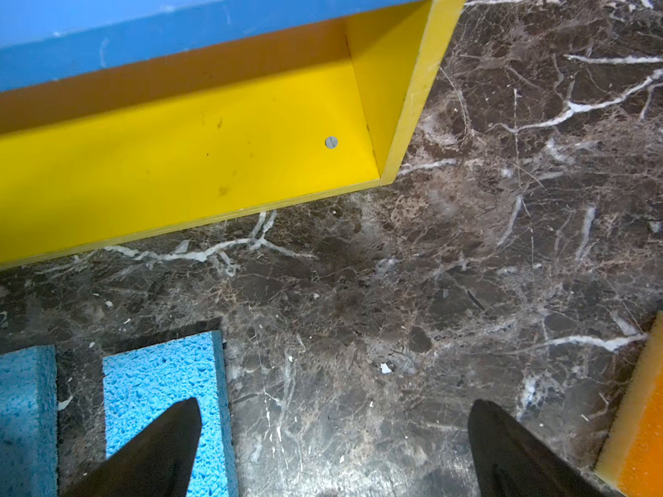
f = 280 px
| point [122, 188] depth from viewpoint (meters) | 0.22 |
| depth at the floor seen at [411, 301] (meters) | 0.20 |
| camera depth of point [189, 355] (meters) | 0.19 |
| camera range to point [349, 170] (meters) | 0.21 |
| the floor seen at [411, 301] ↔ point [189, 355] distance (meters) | 0.16 |
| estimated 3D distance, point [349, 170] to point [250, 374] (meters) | 0.16 |
